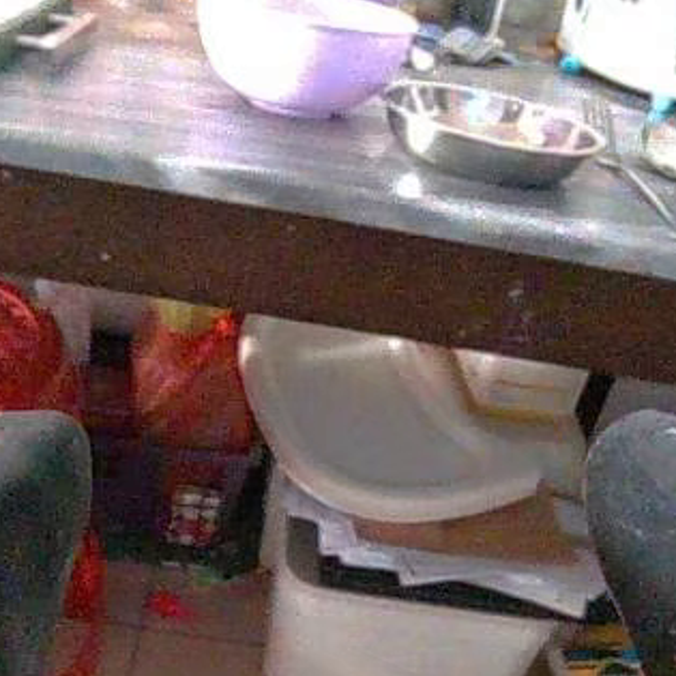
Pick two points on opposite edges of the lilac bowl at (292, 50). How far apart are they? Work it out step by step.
Real size ≈ 11.8 cm
Edge pixels: (203, 37), (398, 66)
Size in pixels = √((398 − 203)² + (66 − 37)²) = 197 px
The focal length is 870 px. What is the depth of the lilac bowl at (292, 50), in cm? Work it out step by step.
Distance = focal length × real size ÷ size in pixels = 870 × 11.8 ÷ 197 = 52.1 cm
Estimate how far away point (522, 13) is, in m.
0.98
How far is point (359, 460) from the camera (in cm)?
96.6
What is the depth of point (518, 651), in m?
0.95
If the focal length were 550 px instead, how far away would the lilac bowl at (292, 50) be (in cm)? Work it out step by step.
Distance = focal length × real size ÷ size in pixels = 550 × 11.8 ÷ 197 = 32.9 cm
